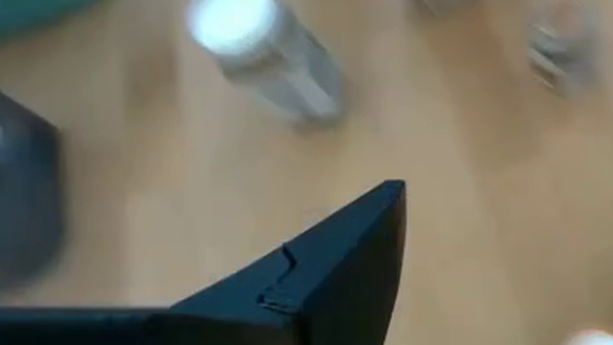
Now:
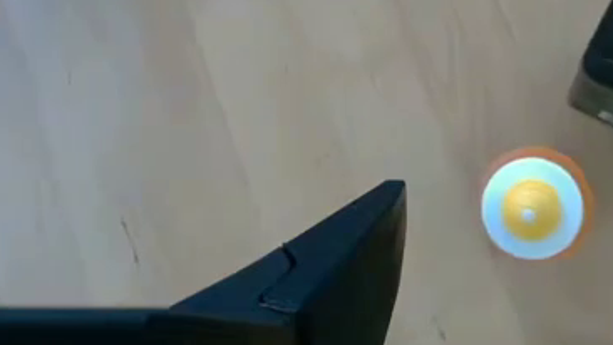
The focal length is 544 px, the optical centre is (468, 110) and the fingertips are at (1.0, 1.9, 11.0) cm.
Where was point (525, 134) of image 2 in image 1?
[588, 315]
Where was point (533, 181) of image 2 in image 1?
out of view
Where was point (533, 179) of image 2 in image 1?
out of view
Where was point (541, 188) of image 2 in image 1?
out of view
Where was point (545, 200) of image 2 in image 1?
out of view
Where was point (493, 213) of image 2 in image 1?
out of view
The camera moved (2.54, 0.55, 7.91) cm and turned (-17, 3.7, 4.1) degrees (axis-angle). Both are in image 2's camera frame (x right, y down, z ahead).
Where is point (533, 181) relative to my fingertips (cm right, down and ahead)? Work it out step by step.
In image 1: out of view, so can't triangulate
Estimated depth ≈ 14.2 cm
Right of the camera = (x - centre x) × depth / focal length = (533 - 468) × 14.2 / 544 = 1.7 cm
Down from the camera = (y - centre y) × depth / focal length = (181 - 110) × 14.2 / 544 = 1.9 cm
Offset = (right, down, depth) - fingertips = (1.7, 1.9, 14.2) - (1.0, 1.9, 11.0) = (0.7, 0.0, 3.2) cm
Between the fingers? no
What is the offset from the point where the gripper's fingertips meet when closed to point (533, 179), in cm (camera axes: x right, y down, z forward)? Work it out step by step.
In image 1: out of view, so can't triangulate
Estimated depth ≈ 14.3 cm
Right of the camera = (x - centre x) × depth / focal length = (533 - 468) × 14.3 / 544 = 1.7 cm
Down from the camera = (y - centre y) × depth / focal length = (179 - 110) × 14.3 / 544 = 1.8 cm
Offset = (right, down, depth) - fingertips = (1.7, 1.8, 14.3) - (1.0, 1.9, 11.0) = (0.7, -0.1, 3.3) cm
Between the fingers? no
